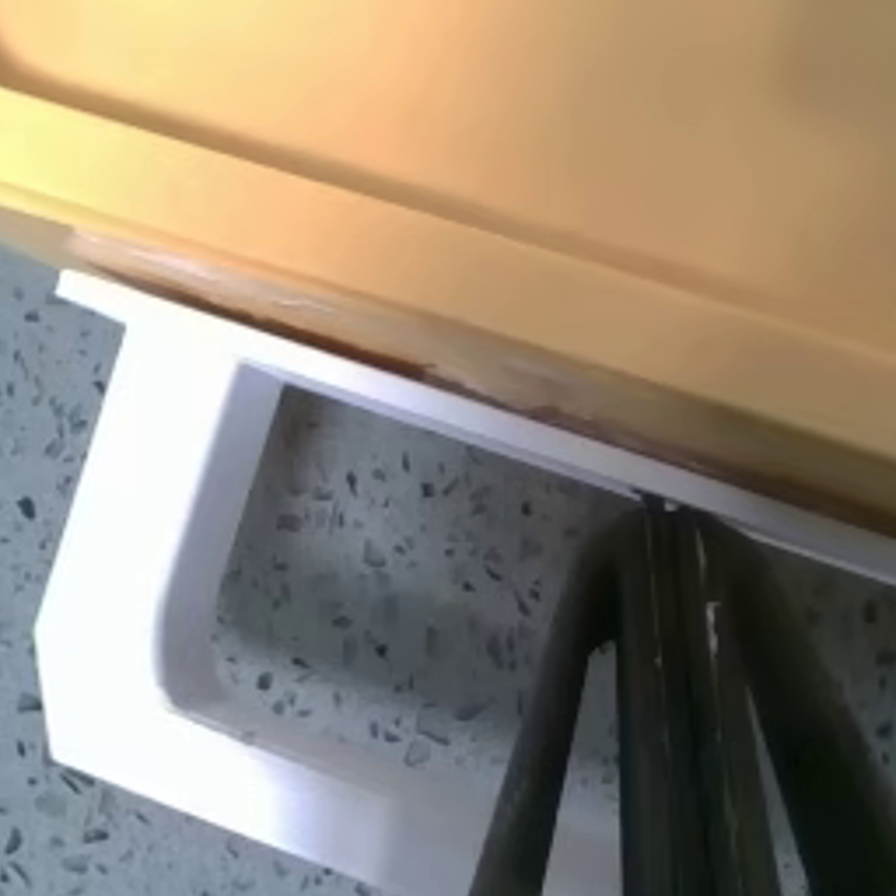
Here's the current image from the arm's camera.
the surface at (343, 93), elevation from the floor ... 3 inches.
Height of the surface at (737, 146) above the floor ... 3 inches.
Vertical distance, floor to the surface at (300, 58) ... 3 inches.
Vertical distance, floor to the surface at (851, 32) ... 3 inches.
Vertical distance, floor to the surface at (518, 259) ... 3 inches.
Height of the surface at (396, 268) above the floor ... 3 inches.
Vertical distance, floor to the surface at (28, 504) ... 0 inches.
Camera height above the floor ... 7 inches.
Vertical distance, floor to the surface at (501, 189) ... 3 inches.
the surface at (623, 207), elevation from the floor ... 3 inches.
